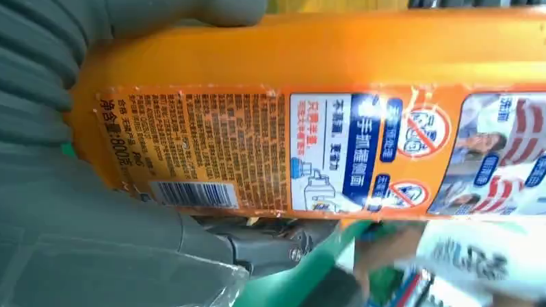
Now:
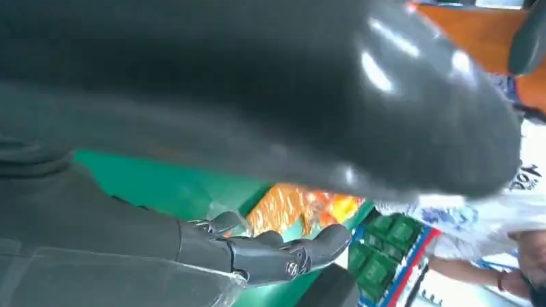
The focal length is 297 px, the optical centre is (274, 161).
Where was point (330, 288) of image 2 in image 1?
[334, 290]
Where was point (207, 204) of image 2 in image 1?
hidden
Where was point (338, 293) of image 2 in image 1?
[342, 296]
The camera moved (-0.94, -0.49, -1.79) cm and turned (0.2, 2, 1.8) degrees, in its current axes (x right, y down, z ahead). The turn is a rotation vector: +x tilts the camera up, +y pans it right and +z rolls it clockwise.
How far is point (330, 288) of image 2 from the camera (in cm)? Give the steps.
Match in image 1: (334, 290)
Lens distortion: small
With the camera's turn undone = (334, 290) rotated by (-0.2, -2, -1.8) degrees = (327, 289)
Disparity in x = 327 − 330 = -3 px, too small to triangulate
Depth by eye ≈ 78.1 cm
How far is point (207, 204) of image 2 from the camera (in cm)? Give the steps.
Match in image 1: hidden, so can't triangulate
Depth by eye ≈ 37.1 cm
